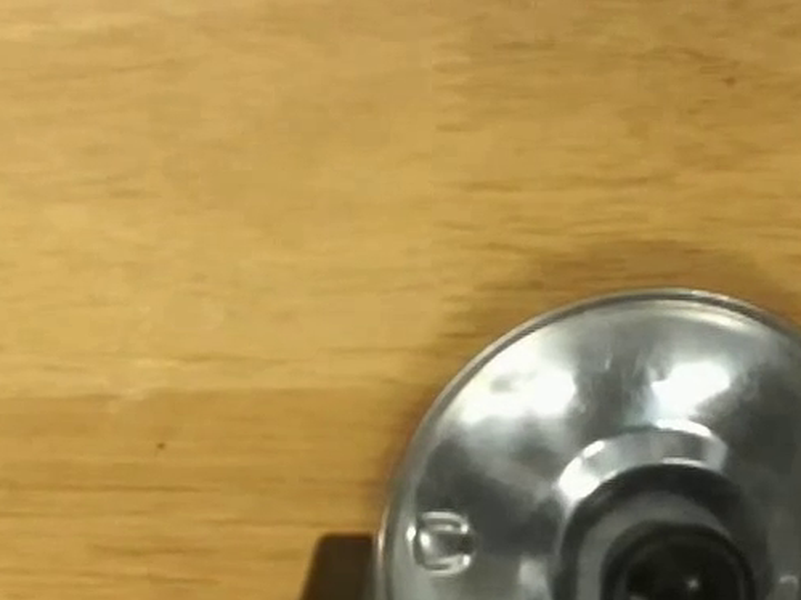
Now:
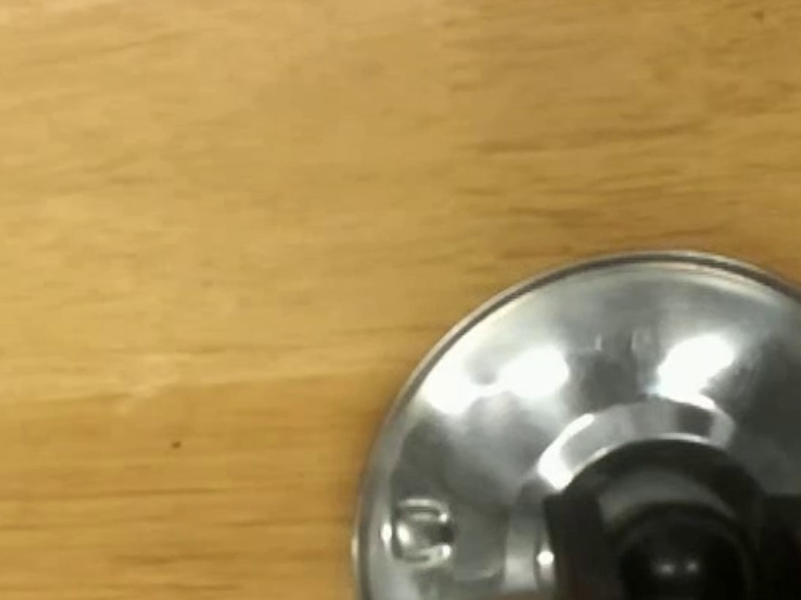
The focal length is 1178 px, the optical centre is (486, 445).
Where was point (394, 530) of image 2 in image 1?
moved
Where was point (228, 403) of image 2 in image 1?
[213, 409]
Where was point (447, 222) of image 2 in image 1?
[428, 252]
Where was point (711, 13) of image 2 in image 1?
[685, 75]
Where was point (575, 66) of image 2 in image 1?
[556, 116]
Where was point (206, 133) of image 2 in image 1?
[206, 155]
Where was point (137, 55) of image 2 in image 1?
[145, 77]
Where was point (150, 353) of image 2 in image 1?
[141, 358]
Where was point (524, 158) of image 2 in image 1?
[503, 197]
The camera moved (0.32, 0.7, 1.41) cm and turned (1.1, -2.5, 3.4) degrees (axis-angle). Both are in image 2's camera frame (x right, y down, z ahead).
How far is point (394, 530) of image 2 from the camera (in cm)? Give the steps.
In image 1: it moved, so can't triangulate
Estimated depth ≈ 18.3 cm
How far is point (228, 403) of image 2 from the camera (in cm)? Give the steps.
In image 1: (213, 409)
Lens distortion: small
Corrected for the turn = (213, 409) rotated by (-1.1, 2.5, -3.4) degrees = (266, 446)
Shift in y = 446 - 403 = 43 px
Pixels from centre = 446 - 445 = 1 px
Depth = (focal length × move down - pixels from centre × move ahead) / shift = (1178 × 0.7 - 1 × 1.41) / 43 = (824.6 - 1.41) / 43 = 823.19 / 43 = 19.1 cm
